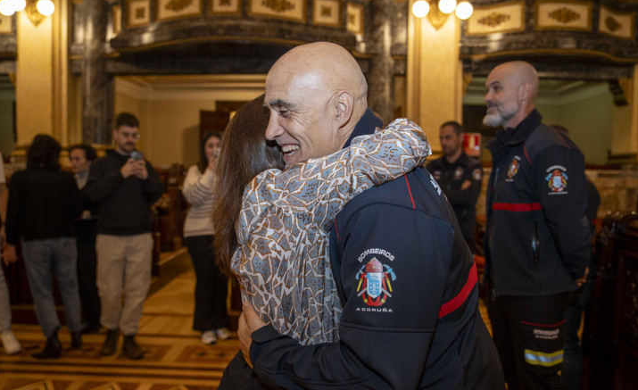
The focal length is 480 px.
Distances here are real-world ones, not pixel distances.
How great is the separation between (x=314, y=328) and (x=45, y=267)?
3296 mm

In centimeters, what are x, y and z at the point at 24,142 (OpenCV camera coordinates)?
(-463, -83, 752)

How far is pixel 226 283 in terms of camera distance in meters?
3.87

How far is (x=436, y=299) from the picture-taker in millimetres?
872

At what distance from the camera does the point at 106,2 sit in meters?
7.51

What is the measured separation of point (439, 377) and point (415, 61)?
6.80m

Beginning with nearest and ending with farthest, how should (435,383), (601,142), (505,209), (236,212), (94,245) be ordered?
1. (435,383)
2. (236,212)
3. (505,209)
4. (94,245)
5. (601,142)

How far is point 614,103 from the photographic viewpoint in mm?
7944

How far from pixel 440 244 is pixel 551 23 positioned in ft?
23.9

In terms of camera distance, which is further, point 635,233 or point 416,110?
point 416,110

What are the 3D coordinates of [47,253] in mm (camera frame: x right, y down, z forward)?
(-2010, 436, 3539)

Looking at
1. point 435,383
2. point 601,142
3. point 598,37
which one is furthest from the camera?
point 601,142

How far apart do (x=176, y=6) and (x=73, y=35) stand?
194 cm

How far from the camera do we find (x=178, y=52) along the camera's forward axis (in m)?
7.29

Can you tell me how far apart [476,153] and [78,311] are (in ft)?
17.5

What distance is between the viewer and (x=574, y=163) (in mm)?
2049

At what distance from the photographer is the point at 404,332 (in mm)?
838

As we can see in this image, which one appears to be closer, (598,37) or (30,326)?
(30,326)

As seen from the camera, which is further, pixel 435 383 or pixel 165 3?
pixel 165 3

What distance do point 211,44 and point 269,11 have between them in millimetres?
951

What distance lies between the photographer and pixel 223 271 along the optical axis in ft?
4.47

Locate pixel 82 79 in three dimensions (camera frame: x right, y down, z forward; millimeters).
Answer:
(-3732, -1817, 7548)

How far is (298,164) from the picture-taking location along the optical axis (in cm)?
97
